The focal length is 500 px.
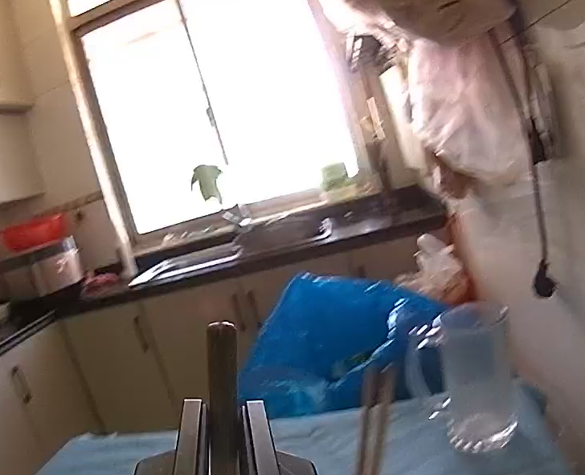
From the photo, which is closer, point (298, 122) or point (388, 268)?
point (388, 268)

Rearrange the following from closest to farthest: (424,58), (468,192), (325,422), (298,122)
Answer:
(325,422) < (424,58) < (468,192) < (298,122)

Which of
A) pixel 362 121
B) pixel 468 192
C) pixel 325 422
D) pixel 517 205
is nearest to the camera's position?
pixel 325 422

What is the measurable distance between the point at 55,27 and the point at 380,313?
2098mm

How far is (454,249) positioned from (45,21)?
2112 mm

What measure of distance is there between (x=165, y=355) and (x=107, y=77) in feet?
4.576

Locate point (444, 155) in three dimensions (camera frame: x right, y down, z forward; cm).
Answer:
(23.4, -12.7, 72.3)

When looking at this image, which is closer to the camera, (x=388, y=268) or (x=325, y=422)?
(x=325, y=422)

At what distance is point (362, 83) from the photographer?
6.381 feet

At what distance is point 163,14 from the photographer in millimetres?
2126

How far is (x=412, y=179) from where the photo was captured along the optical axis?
6.407 feet

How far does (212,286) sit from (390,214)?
0.684 m

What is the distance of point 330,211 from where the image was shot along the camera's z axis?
2072mm

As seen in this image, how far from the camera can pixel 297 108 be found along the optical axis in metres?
2.133

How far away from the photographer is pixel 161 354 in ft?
5.534

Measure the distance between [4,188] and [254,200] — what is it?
112.8 cm

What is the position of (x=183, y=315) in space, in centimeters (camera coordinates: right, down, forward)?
(-37.2, 26.8, 165.0)

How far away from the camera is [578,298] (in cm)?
60.1

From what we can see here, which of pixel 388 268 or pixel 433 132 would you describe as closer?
pixel 433 132

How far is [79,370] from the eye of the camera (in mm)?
1736

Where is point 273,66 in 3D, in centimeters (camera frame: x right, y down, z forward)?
(-6.6, -76.1, 211.1)

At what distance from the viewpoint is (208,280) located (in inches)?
63.84

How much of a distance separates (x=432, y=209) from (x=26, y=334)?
1440 millimetres
